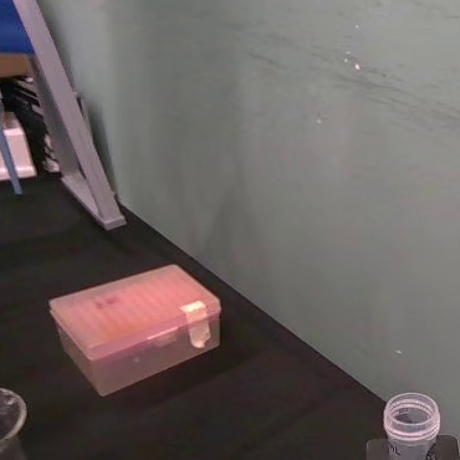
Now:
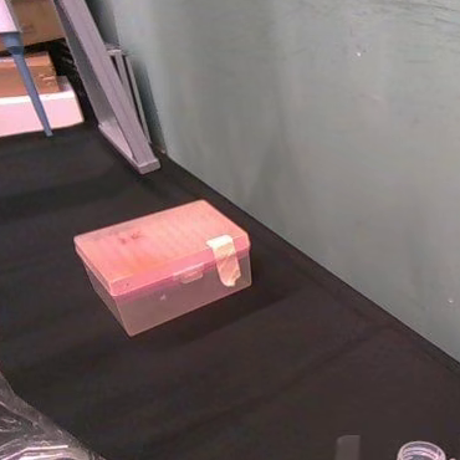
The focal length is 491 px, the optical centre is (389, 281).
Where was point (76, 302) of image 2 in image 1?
[45, 362]
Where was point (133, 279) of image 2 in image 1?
[111, 343]
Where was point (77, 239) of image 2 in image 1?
[53, 303]
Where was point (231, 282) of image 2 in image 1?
[201, 344]
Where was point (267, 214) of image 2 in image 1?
[221, 262]
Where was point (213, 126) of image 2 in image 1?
[169, 173]
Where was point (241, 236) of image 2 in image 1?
[213, 302]
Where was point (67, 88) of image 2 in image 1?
[14, 125]
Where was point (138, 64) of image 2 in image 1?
[94, 108]
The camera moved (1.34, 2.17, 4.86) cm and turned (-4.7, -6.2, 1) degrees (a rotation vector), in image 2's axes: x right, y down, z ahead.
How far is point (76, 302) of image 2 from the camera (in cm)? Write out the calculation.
In image 1: (45, 362)
Lens distortion: too large to triangulate
Estimated depth ≈ 41.5 cm
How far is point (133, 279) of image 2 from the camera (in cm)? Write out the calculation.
In image 1: (111, 343)
Lens distortion: small
Corrected for the turn = (111, 343) rotated by (4.7, 6.2, -1) degrees = (180, 304)
Disparity in x = 180 - 133 = 47 px
Pixels from centre = 180 - 389 = -209 px
Depth = (focal length * move right - pixels from centre * move ahead) / disparity = (491 * 1.34 - (-209) * 4.86) / 47 = (657.94 - (-1015.74)) / 47 = 1673.68 / 47 = 35.6 cm
